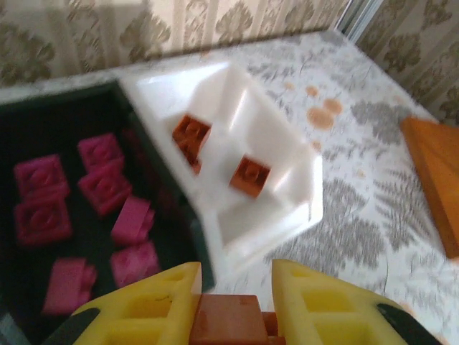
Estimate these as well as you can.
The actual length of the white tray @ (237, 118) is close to 18.0 cm.
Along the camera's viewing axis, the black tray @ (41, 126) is 21.5 cm out.
